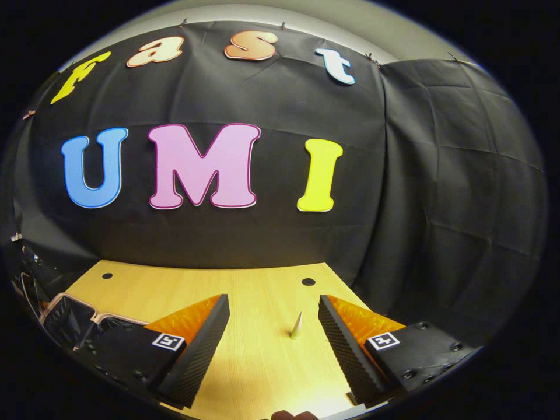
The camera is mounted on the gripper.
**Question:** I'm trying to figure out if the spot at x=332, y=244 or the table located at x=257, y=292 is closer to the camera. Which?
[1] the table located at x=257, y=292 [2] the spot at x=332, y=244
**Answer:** [1] the table located at x=257, y=292

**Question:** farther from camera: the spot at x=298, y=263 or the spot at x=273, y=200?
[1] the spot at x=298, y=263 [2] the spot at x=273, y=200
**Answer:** [1] the spot at x=298, y=263

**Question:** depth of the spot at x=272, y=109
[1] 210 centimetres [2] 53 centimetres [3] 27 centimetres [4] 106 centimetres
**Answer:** [2] 53 centimetres

